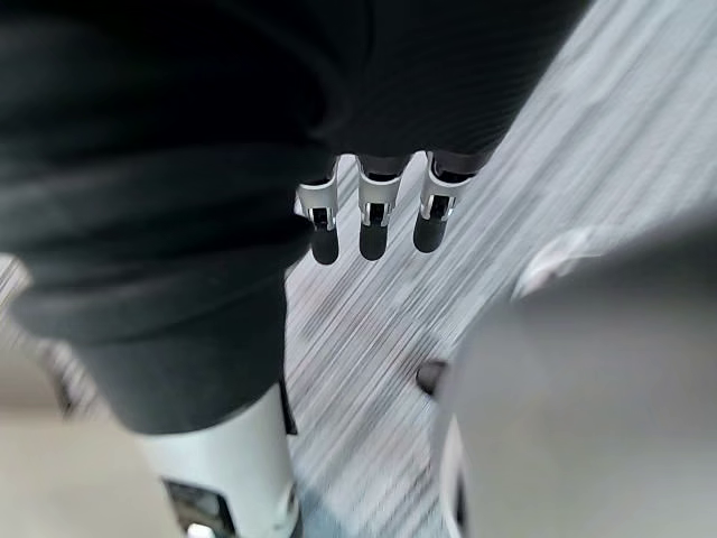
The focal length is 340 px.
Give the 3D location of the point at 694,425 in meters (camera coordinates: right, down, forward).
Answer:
(0.083, 0.035, 0.080)

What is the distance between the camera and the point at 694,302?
9.7cm

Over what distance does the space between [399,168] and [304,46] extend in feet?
0.311

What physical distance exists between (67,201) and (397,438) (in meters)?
0.560

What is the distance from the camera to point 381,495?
51.9 cm

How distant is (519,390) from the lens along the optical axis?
0.398 feet

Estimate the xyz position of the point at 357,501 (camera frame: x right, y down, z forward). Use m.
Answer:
(0.012, 0.342, 0.529)

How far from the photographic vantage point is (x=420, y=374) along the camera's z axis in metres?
0.537

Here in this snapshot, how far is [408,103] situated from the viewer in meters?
0.067

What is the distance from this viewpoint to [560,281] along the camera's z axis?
0.460ft

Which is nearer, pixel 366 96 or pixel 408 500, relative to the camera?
pixel 366 96

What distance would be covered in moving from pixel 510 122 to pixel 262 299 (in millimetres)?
72

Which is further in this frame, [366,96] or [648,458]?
[648,458]

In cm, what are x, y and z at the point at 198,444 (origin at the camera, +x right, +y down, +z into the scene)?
(-2.9, 3.1, 6.6)

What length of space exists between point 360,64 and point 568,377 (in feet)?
0.359

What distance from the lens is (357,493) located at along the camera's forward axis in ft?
1.741

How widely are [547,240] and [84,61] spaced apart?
60.3 centimetres

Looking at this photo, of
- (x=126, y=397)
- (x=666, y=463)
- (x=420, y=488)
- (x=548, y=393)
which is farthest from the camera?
(x=420, y=488)

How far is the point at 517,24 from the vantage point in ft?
0.172

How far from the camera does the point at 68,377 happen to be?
70.0 centimetres

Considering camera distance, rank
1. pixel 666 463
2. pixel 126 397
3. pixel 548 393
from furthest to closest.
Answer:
pixel 548 393, pixel 666 463, pixel 126 397

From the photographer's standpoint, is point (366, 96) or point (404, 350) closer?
point (366, 96)

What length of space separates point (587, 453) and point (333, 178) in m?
0.122
